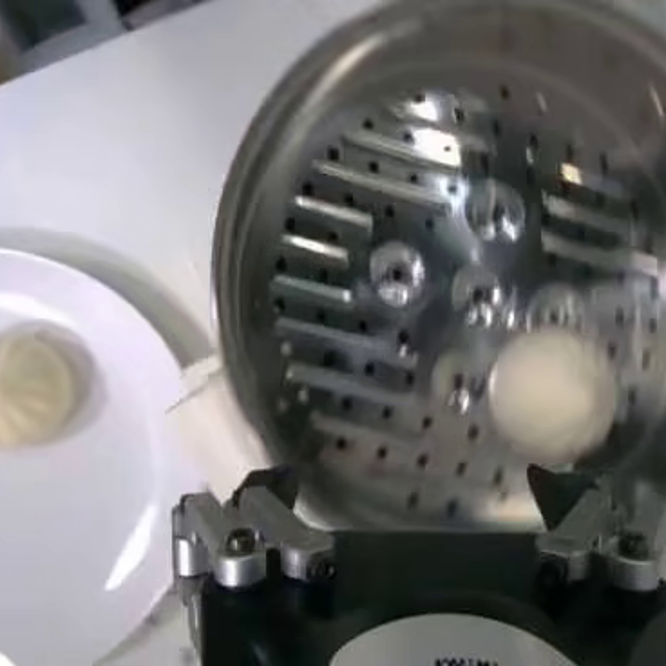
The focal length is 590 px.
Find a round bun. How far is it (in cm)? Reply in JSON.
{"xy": [13, 377], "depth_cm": 39.9}
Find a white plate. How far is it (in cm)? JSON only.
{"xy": [29, 583], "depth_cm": 43.4}
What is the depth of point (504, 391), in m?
0.343
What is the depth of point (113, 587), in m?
0.441
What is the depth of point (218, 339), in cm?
26.4
